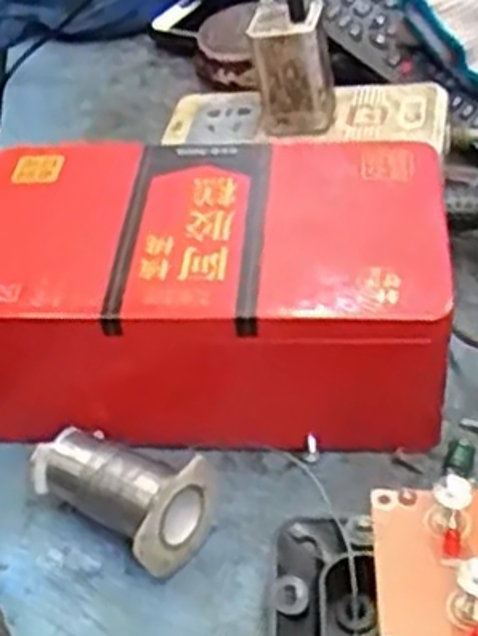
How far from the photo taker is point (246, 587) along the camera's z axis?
389 mm

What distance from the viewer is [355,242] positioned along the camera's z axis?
0.421 m

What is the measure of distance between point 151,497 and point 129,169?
161 millimetres

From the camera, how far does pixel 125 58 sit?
70.3cm

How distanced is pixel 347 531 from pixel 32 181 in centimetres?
21.0

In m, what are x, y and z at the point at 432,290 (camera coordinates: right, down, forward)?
(0.071, -0.010, 0.389)

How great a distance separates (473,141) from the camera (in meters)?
0.564

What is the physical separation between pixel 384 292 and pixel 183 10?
1.288ft

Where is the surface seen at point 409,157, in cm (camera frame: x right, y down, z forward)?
(7.5, -7.0, 46.2)

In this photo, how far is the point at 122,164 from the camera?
474 millimetres

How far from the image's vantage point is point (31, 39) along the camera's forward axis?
2.407 ft

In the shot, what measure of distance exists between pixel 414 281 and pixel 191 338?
0.087 metres

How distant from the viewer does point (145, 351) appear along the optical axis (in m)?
0.402

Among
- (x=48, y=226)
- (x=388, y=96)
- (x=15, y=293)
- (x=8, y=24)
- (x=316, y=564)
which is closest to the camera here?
(x=316, y=564)

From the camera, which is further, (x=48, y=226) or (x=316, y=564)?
(x=48, y=226)

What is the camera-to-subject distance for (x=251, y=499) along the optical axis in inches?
16.47

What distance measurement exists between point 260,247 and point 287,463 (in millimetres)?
89

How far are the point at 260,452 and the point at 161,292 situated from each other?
0.268 ft

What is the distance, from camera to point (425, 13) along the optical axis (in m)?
0.565

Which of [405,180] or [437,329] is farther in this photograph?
[405,180]

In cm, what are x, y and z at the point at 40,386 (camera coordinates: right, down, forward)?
(-8.1, 2.8, 42.4)

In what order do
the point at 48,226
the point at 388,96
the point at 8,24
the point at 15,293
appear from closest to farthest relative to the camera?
1. the point at 15,293
2. the point at 48,226
3. the point at 388,96
4. the point at 8,24

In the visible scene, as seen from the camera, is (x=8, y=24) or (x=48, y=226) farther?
(x=8, y=24)
